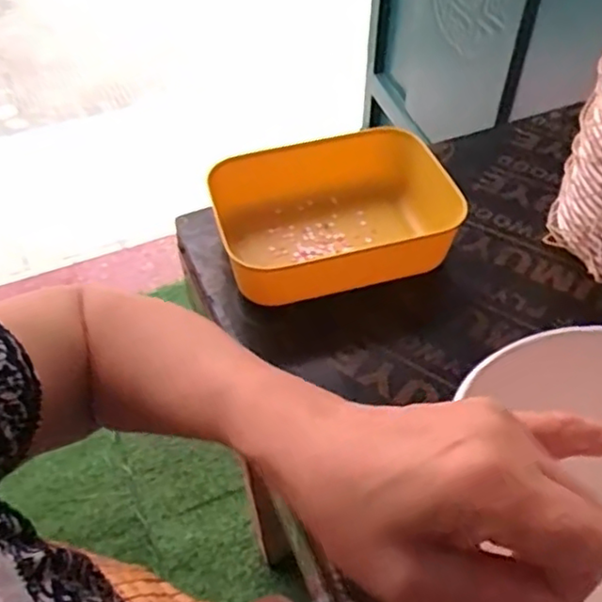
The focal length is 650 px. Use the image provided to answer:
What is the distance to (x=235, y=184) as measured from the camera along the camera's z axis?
1.837ft

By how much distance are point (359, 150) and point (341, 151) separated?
0.61 inches

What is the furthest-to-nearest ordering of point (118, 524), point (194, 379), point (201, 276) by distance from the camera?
1. point (118, 524)
2. point (201, 276)
3. point (194, 379)

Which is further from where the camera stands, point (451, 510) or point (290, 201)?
point (290, 201)

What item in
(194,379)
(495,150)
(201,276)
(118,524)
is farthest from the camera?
(118,524)

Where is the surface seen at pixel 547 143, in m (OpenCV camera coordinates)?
(0.242, -0.156, 0.653)

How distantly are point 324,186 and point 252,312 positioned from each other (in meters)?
0.14

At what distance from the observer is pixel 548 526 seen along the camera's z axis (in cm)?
20.9

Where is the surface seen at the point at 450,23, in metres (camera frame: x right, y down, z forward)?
(0.240, -0.448, 1.052)

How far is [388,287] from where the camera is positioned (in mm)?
525

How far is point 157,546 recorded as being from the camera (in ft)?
3.77

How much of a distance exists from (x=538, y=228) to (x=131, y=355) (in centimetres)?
38.0

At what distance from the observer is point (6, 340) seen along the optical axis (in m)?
0.32

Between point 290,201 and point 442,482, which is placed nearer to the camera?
point 442,482

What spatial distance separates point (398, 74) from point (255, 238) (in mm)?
962

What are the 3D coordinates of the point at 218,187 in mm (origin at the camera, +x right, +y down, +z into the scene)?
(-72, -98, 555)

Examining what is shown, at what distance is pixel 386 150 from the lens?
0.57m

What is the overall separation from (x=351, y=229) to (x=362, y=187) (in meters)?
0.05

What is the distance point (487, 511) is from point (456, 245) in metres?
0.36

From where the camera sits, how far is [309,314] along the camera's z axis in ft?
1.72

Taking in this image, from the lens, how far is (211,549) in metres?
1.16

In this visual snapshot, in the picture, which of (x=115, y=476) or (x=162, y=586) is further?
(x=115, y=476)

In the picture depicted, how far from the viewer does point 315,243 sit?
56.0 cm
